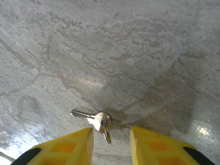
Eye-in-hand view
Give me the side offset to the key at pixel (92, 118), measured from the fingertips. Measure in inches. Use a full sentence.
Compared with the fingertips, the key at pixel (92, 118) sits off to the side by 0.6 in left.
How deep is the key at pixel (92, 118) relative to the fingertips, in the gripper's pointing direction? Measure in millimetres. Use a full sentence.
Along the gripper's pointing direction, the key at pixel (92, 118) lies ahead of the fingertips by 10 mm.
